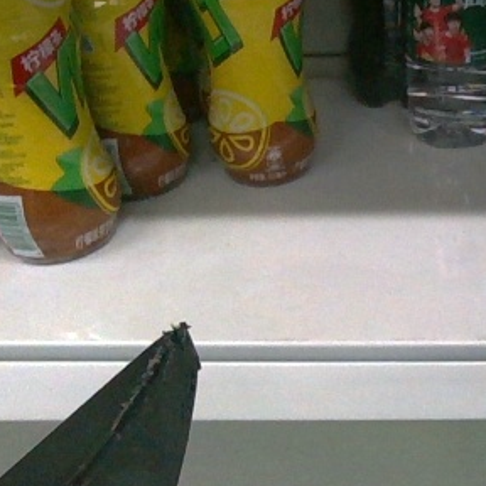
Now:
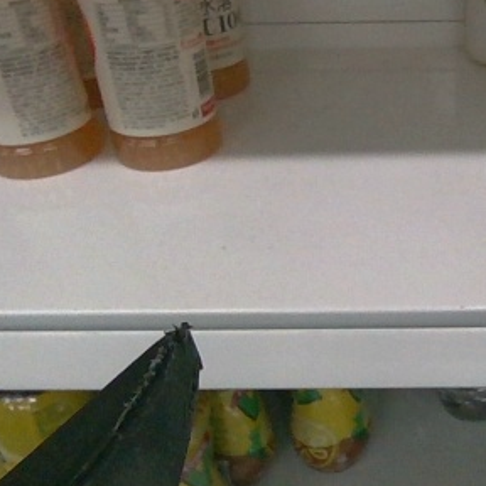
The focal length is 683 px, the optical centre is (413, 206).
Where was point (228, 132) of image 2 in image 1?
out of view
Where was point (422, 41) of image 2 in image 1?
out of view
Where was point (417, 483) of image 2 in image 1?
[377, 195]
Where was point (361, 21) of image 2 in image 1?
out of view
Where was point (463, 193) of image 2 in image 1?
out of view
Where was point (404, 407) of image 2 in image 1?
[365, 136]
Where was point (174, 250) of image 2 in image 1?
out of view
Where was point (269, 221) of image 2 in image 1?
out of view
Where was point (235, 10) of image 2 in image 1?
out of view
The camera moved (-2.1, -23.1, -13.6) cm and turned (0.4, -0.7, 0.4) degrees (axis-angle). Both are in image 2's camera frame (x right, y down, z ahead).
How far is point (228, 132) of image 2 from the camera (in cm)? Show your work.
In image 1: out of view, so can't triangulate
Depth: about 44.5 cm
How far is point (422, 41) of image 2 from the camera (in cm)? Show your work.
In image 1: out of view, so can't triangulate
Depth: about 58.0 cm
